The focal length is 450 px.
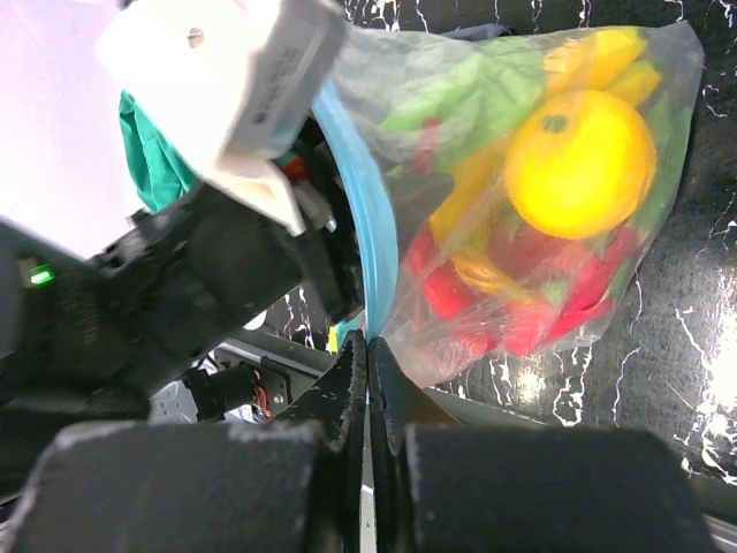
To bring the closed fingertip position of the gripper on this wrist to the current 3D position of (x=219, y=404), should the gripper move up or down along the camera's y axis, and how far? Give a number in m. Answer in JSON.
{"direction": "down", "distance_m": 0.155}

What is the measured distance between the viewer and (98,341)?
12.6 centimetres

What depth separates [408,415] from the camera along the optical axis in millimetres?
80

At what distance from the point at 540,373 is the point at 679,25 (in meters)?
0.273

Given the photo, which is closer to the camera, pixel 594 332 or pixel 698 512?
pixel 698 512

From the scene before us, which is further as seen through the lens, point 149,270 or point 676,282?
point 676,282

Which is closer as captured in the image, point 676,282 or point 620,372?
point 676,282

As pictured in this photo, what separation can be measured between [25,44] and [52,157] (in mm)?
167

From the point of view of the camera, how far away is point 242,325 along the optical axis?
0.177 metres

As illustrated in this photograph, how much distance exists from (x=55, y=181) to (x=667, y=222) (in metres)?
0.852

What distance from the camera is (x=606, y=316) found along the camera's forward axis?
13.53 inches

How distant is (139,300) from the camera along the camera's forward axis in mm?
149

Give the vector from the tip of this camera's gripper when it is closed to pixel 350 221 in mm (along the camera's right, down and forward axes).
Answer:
(-7, -43, 27)

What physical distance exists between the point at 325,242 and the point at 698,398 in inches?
12.03

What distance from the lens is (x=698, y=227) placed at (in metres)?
0.300

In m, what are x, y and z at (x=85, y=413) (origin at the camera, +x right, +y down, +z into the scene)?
(-0.083, 0.038, 0.130)

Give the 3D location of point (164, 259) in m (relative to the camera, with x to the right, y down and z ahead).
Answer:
(-0.072, -0.007, 0.154)

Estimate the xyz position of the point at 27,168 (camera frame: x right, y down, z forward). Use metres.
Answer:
(-0.548, -0.178, 0.706)

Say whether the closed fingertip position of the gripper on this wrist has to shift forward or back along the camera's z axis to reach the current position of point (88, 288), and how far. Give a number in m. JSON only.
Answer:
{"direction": "back", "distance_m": 0.029}

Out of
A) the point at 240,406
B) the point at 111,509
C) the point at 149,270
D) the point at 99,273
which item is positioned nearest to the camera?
the point at 111,509

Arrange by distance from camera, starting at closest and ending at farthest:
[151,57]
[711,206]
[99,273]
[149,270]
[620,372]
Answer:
1. [151,57]
2. [99,273]
3. [149,270]
4. [711,206]
5. [620,372]

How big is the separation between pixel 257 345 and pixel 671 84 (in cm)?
59.6

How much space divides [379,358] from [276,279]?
75mm

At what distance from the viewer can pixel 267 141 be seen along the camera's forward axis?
0.115 m

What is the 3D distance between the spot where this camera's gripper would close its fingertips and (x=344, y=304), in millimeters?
58

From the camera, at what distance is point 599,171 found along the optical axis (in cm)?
22.8

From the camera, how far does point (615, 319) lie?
0.345 meters
